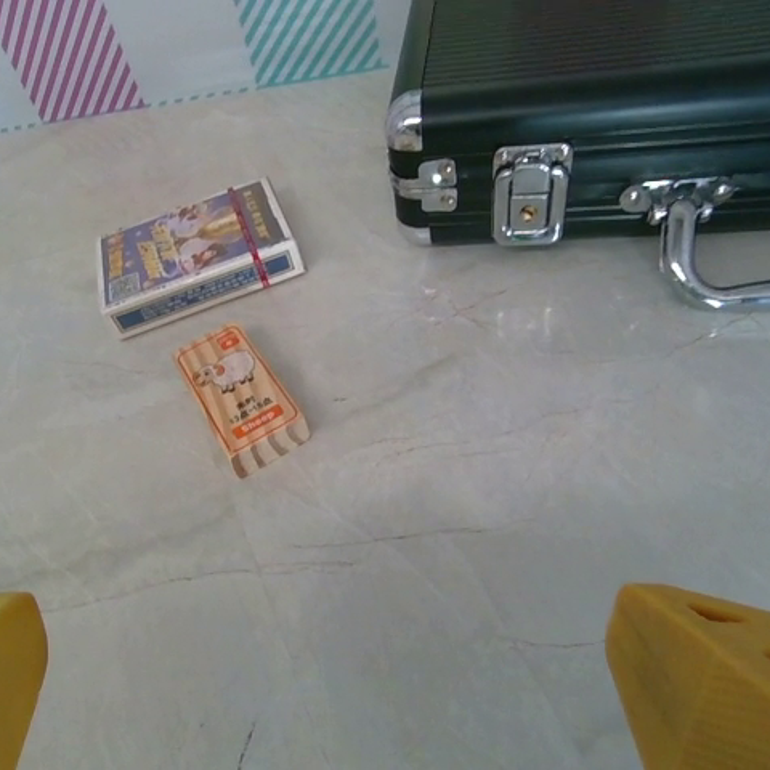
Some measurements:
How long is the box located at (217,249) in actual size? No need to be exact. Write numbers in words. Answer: three inches
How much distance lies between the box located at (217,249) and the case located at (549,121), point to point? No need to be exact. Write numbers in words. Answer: six inches
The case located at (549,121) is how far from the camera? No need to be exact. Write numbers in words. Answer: eight inches
